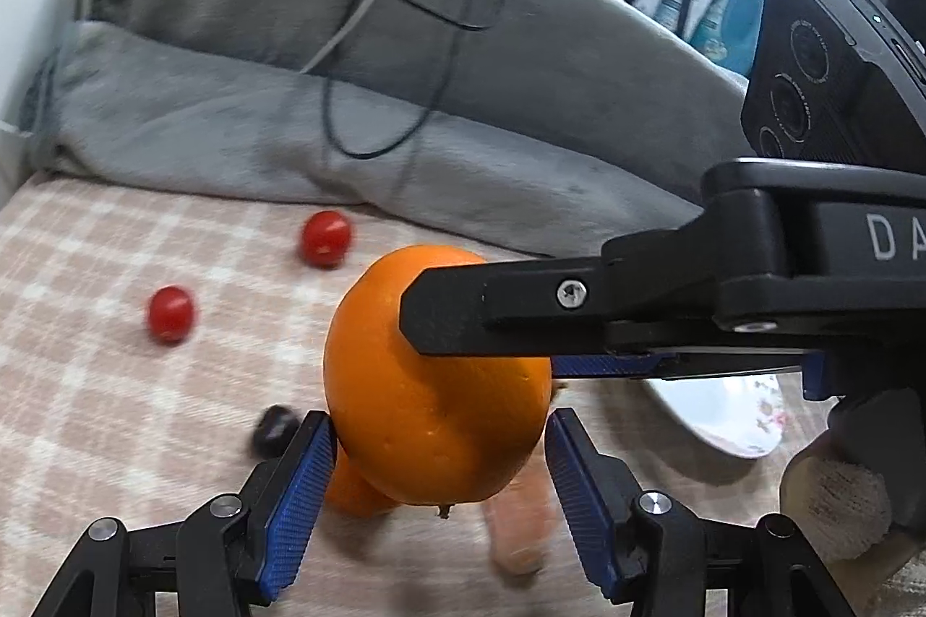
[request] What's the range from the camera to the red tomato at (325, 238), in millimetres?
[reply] Roughly 236 mm
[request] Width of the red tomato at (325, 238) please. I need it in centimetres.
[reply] Roughly 2.8 cm
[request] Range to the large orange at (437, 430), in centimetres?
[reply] Roughly 10.0 cm
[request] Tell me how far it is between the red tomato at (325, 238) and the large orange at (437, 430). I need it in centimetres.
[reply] Roughly 16.4 cm
